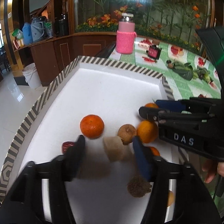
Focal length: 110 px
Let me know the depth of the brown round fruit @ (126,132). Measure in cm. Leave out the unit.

13.4

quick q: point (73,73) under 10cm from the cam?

nope

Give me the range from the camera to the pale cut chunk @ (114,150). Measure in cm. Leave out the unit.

11.6

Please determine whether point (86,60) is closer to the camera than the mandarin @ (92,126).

nope

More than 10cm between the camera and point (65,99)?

yep

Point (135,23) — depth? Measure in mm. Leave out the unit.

923

